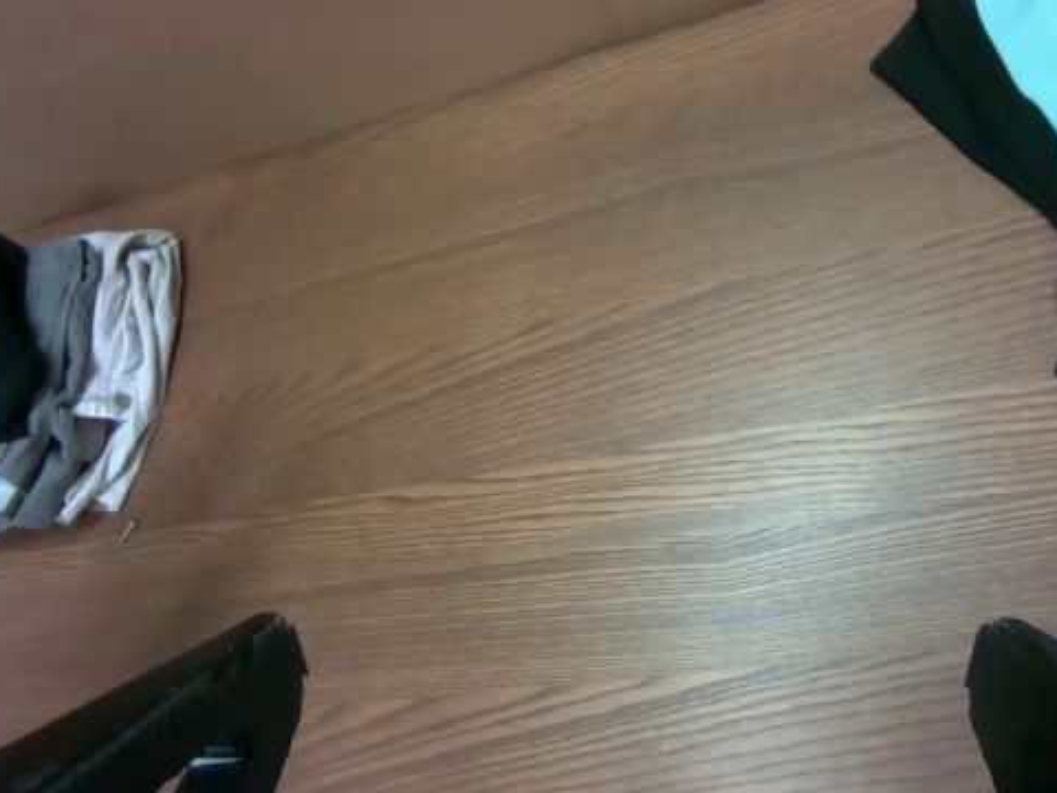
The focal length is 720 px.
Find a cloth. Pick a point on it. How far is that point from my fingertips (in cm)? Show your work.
Where the fingertips would meet: pixel (632, 656), depth ≈ 9.5 cm
Cloth: pixel (120, 397), depth ≈ 66.4 cm
Forward = object depth - fingertip depth = 66.4 - 9.5 = 56.9 cm
Right of the fingertips ≈ -48.2 cm
Down from the fingertips ≈ -3.1 cm
Distance = √(forward² + right² + down²) = √(56.9² + (-48.2)² + (-3.1)²) = 74.6 cm
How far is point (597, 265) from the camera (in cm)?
59.6
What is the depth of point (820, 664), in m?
0.469
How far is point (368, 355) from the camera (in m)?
0.635
